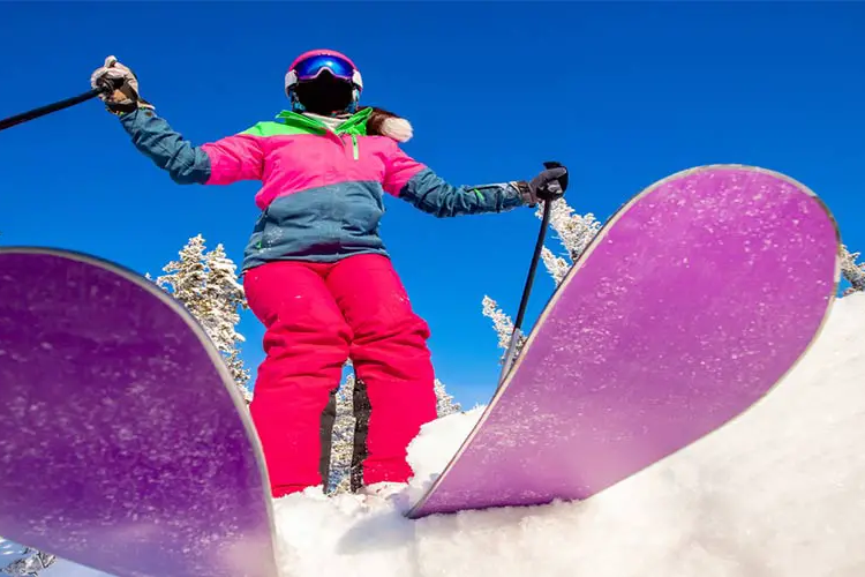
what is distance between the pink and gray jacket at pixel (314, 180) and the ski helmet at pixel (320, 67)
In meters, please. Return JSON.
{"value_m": 0.486}

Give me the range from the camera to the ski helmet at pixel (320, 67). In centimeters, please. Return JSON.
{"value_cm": 220.7}

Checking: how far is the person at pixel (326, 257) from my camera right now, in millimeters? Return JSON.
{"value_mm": 1874}

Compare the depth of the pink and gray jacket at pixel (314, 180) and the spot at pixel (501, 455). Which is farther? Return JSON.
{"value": "pink and gray jacket at pixel (314, 180)"}

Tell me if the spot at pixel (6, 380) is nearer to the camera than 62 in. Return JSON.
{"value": true}

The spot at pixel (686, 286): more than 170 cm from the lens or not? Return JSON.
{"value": false}

